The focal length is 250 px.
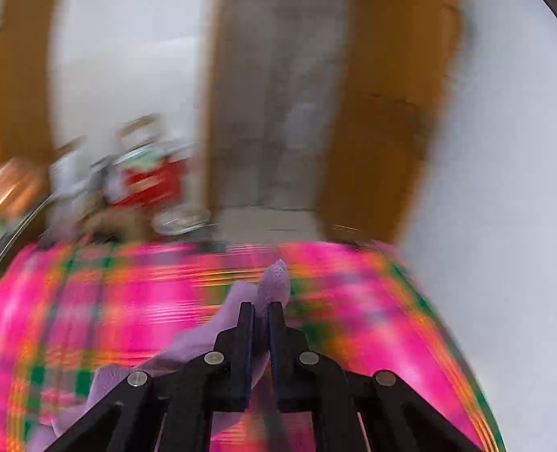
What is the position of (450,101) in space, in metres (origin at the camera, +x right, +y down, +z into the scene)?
(0.586, -0.431, 0.611)

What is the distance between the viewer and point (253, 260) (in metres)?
0.356

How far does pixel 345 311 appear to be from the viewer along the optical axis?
0.981ft

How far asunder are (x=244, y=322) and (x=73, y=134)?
5.621 feet

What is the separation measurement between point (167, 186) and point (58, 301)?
1.023 metres

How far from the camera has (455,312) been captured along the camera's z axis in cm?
76.8

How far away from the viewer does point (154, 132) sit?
3.600ft

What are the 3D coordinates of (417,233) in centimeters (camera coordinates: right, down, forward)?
(67.5, 2.7, 106.6)

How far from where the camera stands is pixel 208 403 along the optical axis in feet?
0.180

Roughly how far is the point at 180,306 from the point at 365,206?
1.069 m

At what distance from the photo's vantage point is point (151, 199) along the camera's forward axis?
1.157m

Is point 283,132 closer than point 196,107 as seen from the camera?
No

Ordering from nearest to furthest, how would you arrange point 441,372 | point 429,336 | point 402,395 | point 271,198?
point 402,395 < point 441,372 < point 429,336 < point 271,198

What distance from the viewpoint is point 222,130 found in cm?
150.2

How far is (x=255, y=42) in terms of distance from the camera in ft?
4.039

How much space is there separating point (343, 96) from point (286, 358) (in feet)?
5.697

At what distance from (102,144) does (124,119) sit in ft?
0.713

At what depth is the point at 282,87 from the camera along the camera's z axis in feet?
4.729

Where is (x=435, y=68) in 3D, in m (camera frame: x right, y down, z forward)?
(0.529, -0.532, 0.574)

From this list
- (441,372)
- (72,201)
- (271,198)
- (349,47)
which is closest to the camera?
(441,372)

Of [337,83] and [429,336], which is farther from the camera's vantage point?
[337,83]

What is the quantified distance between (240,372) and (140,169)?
1.229 metres
